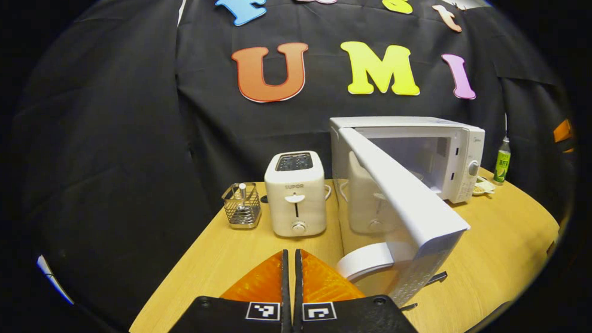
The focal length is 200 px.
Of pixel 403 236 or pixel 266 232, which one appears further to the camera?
pixel 266 232

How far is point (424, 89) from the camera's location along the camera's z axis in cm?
63.3

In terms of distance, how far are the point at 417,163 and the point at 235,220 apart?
53.9 centimetres

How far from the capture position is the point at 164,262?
569 millimetres

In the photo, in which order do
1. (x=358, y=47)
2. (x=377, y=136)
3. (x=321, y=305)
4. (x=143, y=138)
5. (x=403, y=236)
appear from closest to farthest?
(x=321, y=305)
(x=403, y=236)
(x=377, y=136)
(x=143, y=138)
(x=358, y=47)

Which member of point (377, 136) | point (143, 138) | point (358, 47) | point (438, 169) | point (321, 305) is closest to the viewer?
point (321, 305)

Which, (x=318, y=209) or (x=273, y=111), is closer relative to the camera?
(x=318, y=209)

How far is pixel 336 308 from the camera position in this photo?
2.31 inches

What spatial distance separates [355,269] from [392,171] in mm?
92

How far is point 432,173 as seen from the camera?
42.8 cm

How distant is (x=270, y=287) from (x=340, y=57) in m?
0.801

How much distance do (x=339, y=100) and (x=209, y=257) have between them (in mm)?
698

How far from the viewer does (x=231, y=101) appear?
664 millimetres

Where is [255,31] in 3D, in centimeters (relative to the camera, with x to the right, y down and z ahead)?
(-16.7, -62.6, 58.3)

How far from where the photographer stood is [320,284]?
0.288 feet

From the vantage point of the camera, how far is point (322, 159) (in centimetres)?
73.1

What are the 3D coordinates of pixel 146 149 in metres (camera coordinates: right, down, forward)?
(-0.538, -0.074, 0.533)

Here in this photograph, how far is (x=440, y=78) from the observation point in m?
0.599

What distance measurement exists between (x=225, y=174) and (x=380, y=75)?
0.791 meters

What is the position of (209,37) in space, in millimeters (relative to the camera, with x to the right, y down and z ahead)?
(-369, -625, 572)

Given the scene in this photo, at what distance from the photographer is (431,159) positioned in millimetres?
430

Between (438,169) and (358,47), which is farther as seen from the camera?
(358,47)

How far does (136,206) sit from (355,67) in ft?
3.351
